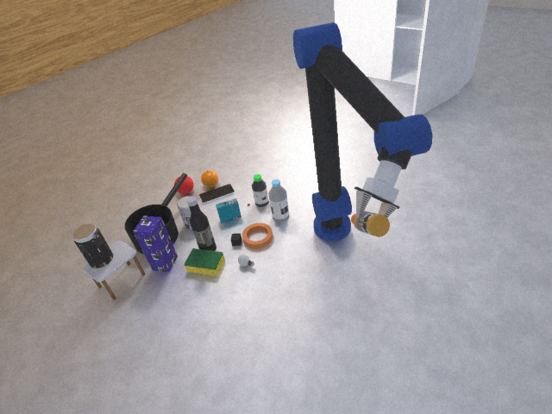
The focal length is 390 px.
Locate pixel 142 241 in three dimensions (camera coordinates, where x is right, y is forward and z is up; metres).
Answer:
(-0.425, 1.231, -0.111)

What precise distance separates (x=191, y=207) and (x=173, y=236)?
23.1cm

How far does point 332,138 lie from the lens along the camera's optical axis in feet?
3.767

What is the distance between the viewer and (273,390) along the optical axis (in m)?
0.973

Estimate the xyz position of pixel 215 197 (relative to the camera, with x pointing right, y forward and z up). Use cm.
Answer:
(-24.9, 158.0, 3.7)

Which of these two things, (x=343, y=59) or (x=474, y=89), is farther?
(x=474, y=89)

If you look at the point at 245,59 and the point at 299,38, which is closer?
the point at 299,38

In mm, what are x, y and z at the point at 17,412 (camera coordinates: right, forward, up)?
(-673, 1006, -536)

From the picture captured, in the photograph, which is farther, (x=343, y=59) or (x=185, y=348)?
(x=185, y=348)

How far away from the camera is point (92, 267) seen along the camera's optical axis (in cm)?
122.0

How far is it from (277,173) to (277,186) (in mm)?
328

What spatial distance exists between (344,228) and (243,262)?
362mm

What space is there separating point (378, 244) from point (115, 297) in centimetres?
88.1

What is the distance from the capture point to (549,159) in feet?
5.016

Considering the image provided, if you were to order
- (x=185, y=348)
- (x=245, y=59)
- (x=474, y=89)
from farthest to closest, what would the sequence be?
(x=245, y=59)
(x=474, y=89)
(x=185, y=348)

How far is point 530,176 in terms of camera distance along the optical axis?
1469mm

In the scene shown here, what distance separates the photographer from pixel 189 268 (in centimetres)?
128.7

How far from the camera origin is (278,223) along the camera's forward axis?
1429 millimetres

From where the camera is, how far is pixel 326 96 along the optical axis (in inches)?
42.56

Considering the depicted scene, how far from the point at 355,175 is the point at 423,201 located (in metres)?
0.293

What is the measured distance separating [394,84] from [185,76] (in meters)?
1.387

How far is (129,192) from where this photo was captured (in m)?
1.692

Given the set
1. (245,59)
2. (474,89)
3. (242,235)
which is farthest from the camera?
(245,59)
